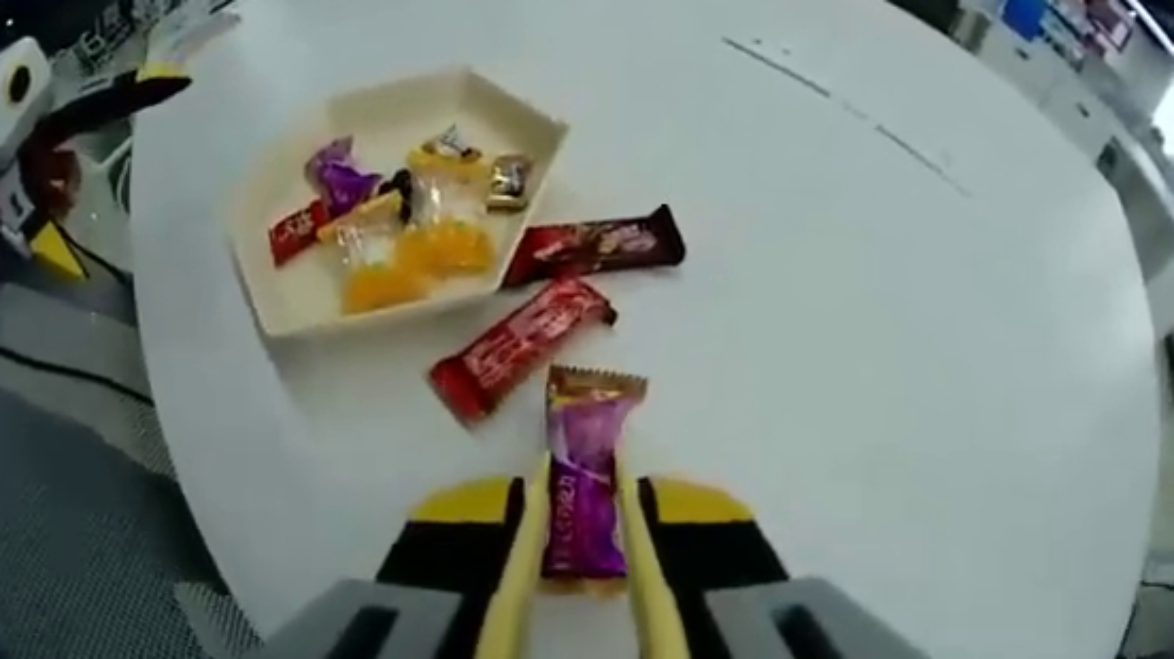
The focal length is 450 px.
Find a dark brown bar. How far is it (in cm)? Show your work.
Location: (594, 243)
Endpoints: (588, 221), (595, 274)
Size in the image = sqrt((595 - 588)^2 + (274 - 221)^2) = 53 px
Physical size ≈ 2.9 cm
Distance from the camera = focal length * physical size / size in the image = 450 * 2.9 / 53 = 24.6 cm
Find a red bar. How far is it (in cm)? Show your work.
Location: (520, 345)
Endpoints: (446, 402), (595, 289)
Size in the image = sqrt((595 - 446)^2 + (402 - 289)^2) = 187 px
Physical size ≈ 8.7 cm
Distance from the camera = focal length * physical size / size in the image = 450 * 8.7 / 187 = 20.9 cm
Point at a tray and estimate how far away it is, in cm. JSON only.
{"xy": [266, 226], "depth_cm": 23.8}
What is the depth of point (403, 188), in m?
0.24
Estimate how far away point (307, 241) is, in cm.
23.1
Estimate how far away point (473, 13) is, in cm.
42.5
